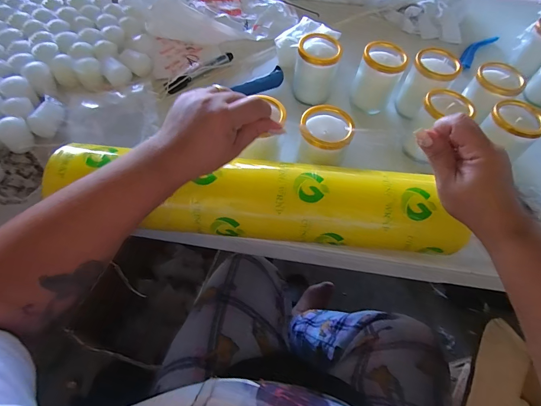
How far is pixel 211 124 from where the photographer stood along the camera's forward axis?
0.931 feet

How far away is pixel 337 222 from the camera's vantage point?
362mm

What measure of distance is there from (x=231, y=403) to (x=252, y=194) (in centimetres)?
19.1

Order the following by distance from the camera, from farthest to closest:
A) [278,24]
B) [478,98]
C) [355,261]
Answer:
[278,24] > [478,98] > [355,261]

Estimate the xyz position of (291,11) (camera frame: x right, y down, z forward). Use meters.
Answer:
(0.044, -0.403, 0.666)

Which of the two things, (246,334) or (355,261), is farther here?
(246,334)

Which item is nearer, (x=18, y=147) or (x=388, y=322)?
(x=18, y=147)

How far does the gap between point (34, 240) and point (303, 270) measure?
0.92 m

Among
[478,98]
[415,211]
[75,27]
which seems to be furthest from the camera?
[75,27]

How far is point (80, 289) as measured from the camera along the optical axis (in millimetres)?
291

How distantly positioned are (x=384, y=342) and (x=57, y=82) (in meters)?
0.68

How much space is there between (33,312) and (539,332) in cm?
41.1

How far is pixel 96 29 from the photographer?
0.56 meters

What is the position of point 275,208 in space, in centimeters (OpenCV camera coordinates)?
(0.6, 0.6, 36.0)

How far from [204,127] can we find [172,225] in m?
0.13

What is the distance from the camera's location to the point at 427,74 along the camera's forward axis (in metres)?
0.49

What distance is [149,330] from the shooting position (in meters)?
1.00

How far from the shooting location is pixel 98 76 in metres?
0.55

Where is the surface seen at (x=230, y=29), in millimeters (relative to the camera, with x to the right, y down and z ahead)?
(-77, -332, 606)

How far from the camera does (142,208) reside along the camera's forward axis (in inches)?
12.11

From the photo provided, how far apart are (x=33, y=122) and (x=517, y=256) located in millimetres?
601

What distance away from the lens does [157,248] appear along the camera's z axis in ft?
3.40

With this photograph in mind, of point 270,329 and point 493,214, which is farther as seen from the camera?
point 270,329
